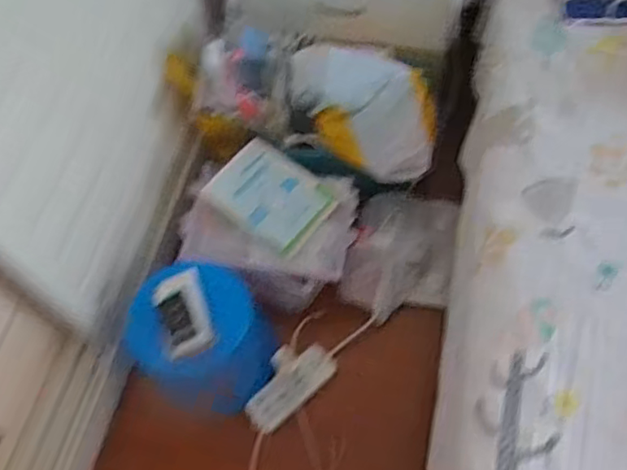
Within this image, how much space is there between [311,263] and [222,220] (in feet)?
0.67

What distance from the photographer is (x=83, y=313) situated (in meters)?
1.12

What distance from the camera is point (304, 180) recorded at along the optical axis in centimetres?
123.1

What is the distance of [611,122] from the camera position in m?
0.98

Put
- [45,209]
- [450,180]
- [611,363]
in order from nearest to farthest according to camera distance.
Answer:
[611,363] < [45,209] < [450,180]

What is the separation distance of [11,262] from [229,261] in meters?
0.42

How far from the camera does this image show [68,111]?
1006 millimetres

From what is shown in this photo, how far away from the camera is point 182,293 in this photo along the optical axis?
110.4cm

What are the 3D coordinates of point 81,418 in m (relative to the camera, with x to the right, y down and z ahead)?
(-0.445, 0.353, 1.180)

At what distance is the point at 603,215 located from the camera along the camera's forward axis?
0.92 meters

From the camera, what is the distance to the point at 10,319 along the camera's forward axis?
1063 millimetres

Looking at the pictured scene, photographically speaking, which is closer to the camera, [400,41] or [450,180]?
[400,41]

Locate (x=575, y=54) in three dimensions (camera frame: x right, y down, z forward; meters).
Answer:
(0.478, -0.329, 1.076)

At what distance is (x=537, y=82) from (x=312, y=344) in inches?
26.71

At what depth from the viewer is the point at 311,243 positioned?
4.071 feet

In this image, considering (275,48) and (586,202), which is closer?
(586,202)

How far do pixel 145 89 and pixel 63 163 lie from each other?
28.5 cm

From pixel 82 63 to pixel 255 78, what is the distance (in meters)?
0.35

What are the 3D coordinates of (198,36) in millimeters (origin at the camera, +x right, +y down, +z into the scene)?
(-259, -451, 1378)

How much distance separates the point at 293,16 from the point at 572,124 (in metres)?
0.66

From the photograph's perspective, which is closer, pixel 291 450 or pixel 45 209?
pixel 45 209

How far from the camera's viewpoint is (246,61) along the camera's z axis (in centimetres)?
124.6

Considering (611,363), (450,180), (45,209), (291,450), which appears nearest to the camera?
(611,363)
